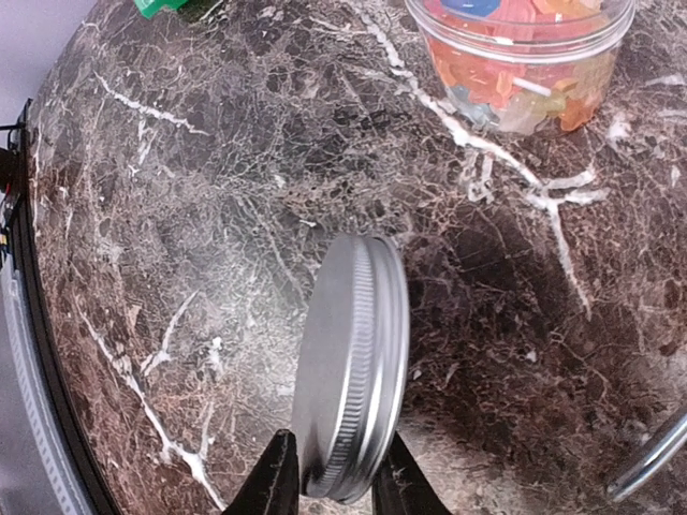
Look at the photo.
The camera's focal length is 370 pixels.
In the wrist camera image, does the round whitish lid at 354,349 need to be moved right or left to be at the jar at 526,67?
right

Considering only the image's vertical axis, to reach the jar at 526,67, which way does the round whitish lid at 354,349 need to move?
up

